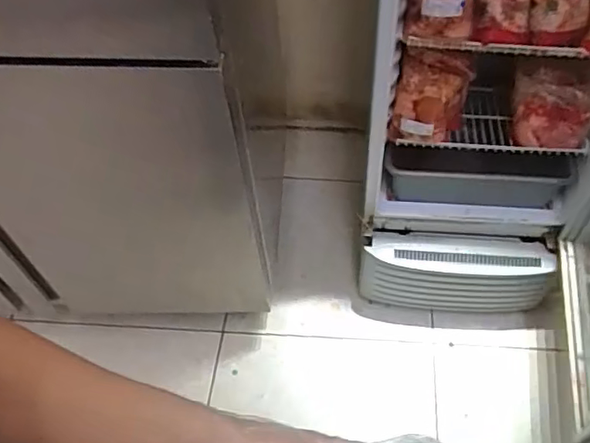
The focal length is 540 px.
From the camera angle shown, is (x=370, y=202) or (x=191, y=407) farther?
(x=370, y=202)

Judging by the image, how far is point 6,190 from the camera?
124.4 centimetres

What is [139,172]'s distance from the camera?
1219 millimetres

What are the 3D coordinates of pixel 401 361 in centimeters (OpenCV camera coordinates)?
(30.7, 40.2, 149.8)

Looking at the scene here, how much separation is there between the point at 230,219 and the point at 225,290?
0.194 m

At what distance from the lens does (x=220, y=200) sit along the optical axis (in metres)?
1.230

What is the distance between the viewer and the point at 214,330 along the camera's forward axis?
1543mm

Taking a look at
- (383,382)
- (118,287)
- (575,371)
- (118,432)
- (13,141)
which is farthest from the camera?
(383,382)

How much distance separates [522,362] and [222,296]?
86.0 centimetres

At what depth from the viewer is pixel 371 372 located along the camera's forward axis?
59.22 inches

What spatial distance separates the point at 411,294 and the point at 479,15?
2.791 ft

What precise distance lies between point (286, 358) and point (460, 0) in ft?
3.370

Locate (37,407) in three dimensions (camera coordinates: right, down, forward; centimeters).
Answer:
(-17.2, 12.7, 38.1)

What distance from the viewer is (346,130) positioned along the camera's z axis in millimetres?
1998

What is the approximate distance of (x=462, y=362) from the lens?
1.481 meters

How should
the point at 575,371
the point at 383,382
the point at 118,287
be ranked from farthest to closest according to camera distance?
1. the point at 383,382
2. the point at 118,287
3. the point at 575,371

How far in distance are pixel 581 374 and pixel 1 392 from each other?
3.472ft

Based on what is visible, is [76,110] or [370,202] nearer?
[76,110]

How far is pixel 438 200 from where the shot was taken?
1350 mm

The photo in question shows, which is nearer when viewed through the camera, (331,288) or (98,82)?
(98,82)

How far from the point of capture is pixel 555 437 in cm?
135.2

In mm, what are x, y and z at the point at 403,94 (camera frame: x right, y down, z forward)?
(231, -266, 1134)

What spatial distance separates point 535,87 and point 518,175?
8.34 inches
